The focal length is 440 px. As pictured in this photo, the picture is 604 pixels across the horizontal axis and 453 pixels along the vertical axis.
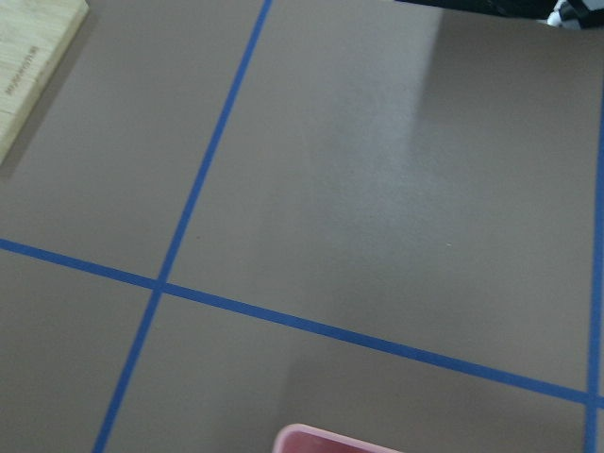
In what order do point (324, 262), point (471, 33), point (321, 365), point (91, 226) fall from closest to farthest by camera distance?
point (321, 365) → point (324, 262) → point (91, 226) → point (471, 33)

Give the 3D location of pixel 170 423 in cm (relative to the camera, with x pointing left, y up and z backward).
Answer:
(11.8, -17.6, -38.7)

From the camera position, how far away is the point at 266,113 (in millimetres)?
489

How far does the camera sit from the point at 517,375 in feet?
1.259

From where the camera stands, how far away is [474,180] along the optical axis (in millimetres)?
448

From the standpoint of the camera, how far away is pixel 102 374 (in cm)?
40.5

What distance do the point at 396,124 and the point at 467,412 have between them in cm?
29.2

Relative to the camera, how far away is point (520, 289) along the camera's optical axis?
0.408 m

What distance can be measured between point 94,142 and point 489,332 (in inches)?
17.92

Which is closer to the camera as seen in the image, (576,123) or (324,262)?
(324,262)

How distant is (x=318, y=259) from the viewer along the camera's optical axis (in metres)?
0.430

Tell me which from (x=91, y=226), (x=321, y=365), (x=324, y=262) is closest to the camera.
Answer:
(x=321, y=365)

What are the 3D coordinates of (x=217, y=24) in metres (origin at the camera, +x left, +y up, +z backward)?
(0.105, 0.248, -0.537)

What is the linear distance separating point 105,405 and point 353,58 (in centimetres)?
44.3

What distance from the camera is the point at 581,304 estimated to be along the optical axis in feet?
1.314

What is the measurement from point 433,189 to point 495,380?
0.189 metres

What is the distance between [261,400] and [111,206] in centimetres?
25.3

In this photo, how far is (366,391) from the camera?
0.386 metres

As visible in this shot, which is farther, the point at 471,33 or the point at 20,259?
the point at 471,33

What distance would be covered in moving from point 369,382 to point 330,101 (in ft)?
0.979

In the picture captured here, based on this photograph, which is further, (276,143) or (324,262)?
(276,143)

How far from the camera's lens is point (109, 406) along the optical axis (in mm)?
395

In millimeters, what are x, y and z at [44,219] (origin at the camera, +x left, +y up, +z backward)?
(274, 6, -462)
